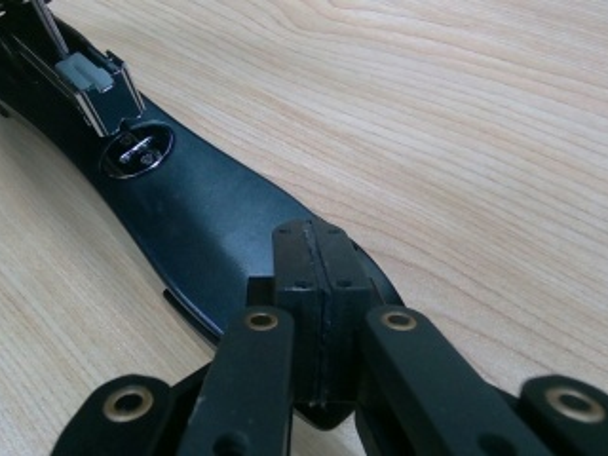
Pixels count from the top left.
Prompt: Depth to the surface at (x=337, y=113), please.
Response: Approximately 0.170 metres

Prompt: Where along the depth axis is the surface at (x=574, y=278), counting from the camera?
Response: Approximately 0.127 metres

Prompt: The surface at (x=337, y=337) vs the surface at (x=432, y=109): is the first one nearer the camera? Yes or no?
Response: Yes

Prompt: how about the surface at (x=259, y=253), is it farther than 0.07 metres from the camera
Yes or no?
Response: Yes

